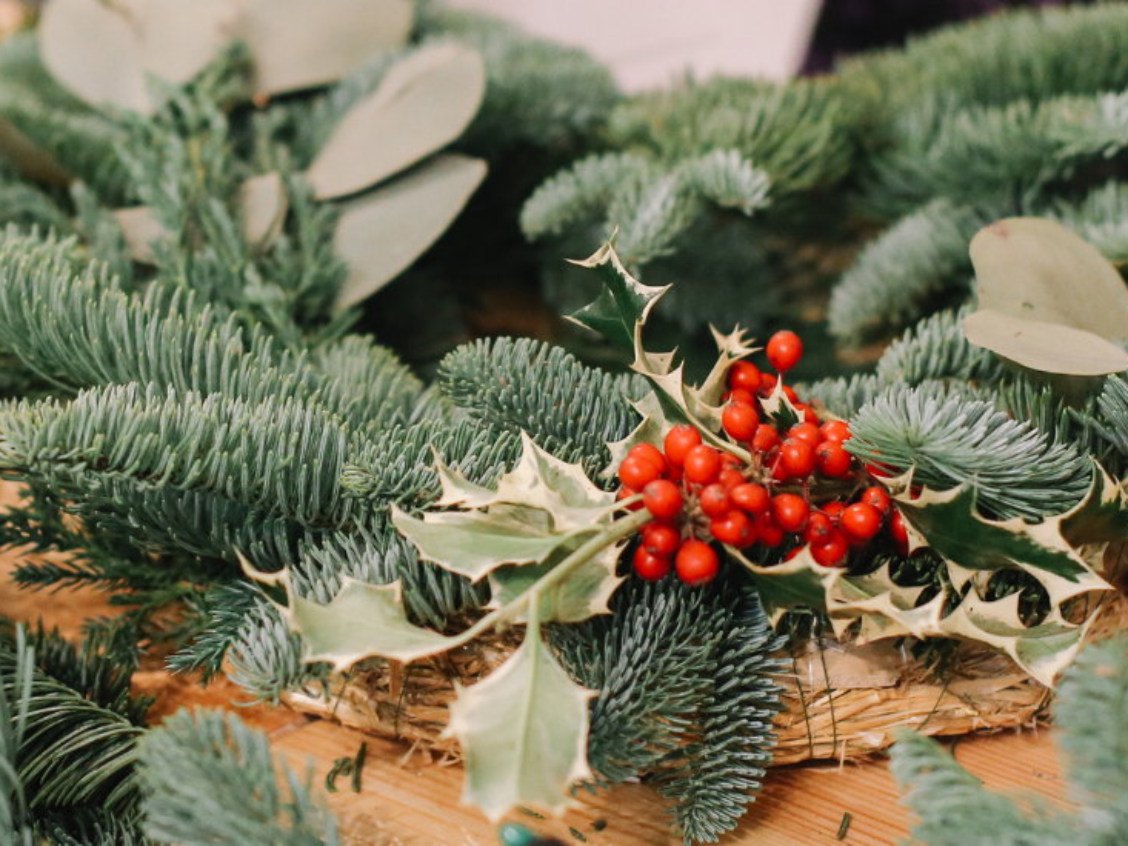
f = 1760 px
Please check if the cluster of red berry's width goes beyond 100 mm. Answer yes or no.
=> No
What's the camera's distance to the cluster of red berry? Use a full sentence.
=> By my estimate, the cluster of red berry is 519 mm from the camera.
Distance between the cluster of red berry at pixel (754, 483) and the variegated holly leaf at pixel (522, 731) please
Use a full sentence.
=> The variegated holly leaf at pixel (522, 731) lies at a distance from the cluster of red berry at pixel (754, 483) of about 112 mm.
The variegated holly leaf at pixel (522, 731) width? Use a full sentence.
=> Width-wise, the variegated holly leaf at pixel (522, 731) comes in at 37 mm.
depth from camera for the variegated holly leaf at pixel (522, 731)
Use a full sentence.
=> The range from the camera to the variegated holly leaf at pixel (522, 731) is 459 mm.
